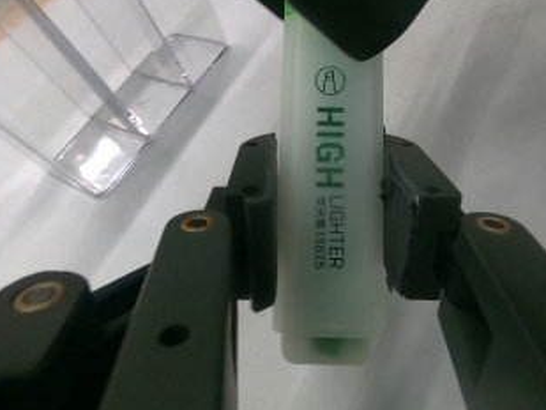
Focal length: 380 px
How much greater is the camera distance to the point at (248, 345) than to the highlighter near (331, 212)?
50 millimetres.
Need depth of the point at (198, 262) from the camera.
65 millimetres.
Distance of the point at (288, 197) from the lens?
99 millimetres.
